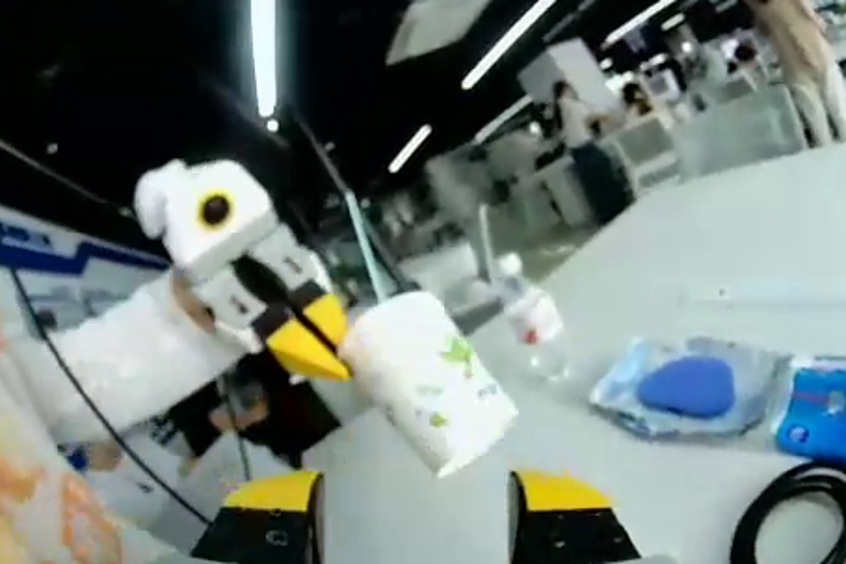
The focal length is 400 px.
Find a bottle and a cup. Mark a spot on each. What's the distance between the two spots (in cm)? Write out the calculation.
Bottle: pixel (530, 311), depth ≈ 46.2 cm
Cup: pixel (408, 354), depth ≈ 18.8 cm
Gap in the image plane ≈ 14.9 cm
Depth gap = 46.2 − 18.8 = 27.4 cm
Straight-line distance = √(gap in the image plane² + depth gap²) = √(14.9² + 27.4²) = 31.2 cm
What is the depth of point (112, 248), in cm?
315.4
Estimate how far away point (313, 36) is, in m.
2.608
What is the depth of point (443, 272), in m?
2.306
